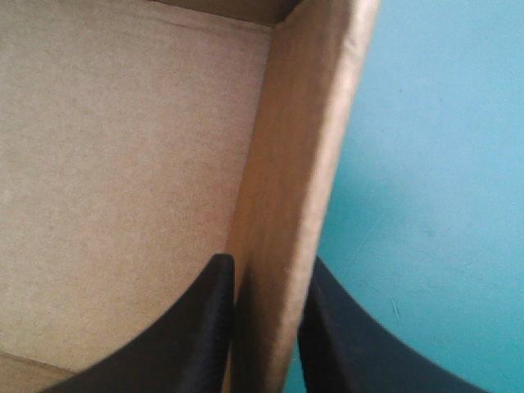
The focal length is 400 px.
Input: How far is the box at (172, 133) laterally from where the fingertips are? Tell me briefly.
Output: Roughly 3.8 centimetres to the left for the box.
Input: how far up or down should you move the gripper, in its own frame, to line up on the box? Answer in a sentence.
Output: The box is 3.2 centimetres up.
